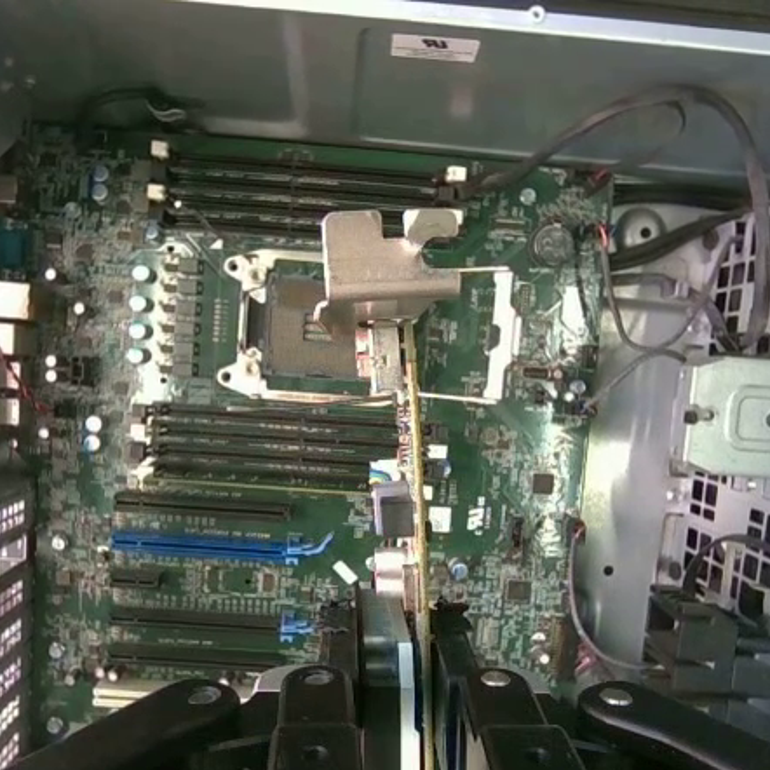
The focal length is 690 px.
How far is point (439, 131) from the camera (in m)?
0.32
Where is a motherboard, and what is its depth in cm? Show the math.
Location: (248, 453)
Endpoints: (33, 432), (581, 465)
Size in pixels = √((581 − 33)² + (465 − 432)²) = 549 px
True size ≈ 28.2 cm
Depth = focal length × true size ÷ size in pixels = 690 × 28.2 ÷ 549 = 35.4 cm
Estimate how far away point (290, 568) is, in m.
0.36
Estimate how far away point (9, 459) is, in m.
0.34
